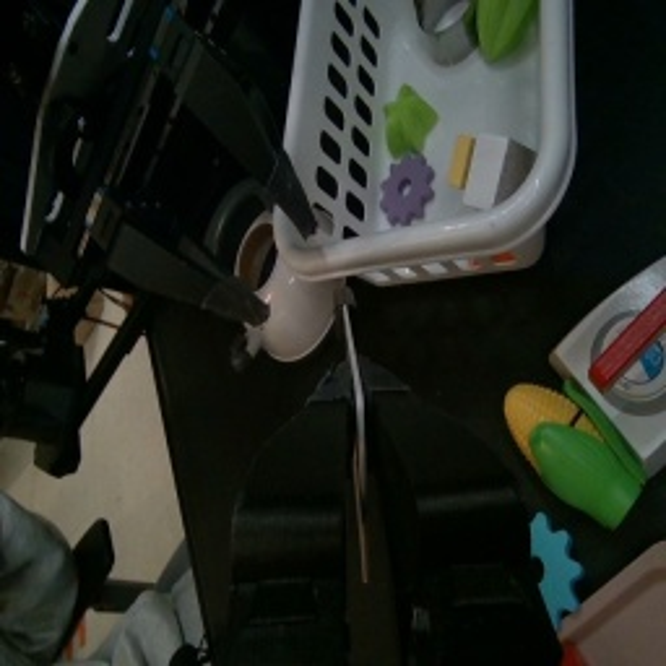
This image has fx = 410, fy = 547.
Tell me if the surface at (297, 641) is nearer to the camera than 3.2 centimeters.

No

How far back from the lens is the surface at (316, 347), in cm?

Around 38.8 centimeters

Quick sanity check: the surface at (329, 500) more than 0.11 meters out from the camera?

No

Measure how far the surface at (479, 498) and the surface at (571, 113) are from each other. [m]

Around 0.183 meters

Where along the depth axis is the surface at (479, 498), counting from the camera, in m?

Around 0.072 meters

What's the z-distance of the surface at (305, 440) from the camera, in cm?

Around 9.2 centimeters

